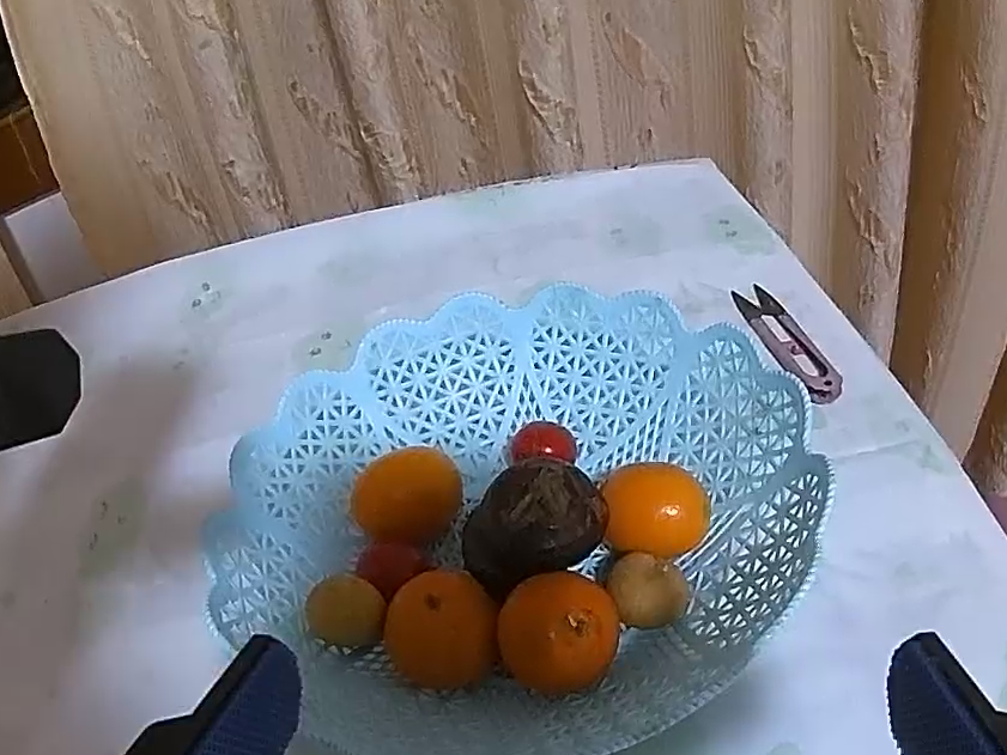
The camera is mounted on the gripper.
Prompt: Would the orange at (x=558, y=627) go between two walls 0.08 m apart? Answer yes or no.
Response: yes

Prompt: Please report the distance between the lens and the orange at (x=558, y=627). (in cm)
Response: Approximately 21.8 cm.

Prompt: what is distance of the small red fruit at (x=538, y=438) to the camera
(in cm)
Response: I'd say 29.7 cm.

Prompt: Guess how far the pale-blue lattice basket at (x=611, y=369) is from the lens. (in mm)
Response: The camera is 313 mm from the pale-blue lattice basket at (x=611, y=369).

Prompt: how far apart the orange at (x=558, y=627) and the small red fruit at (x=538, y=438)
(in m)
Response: Around 0.098 m, point to point.

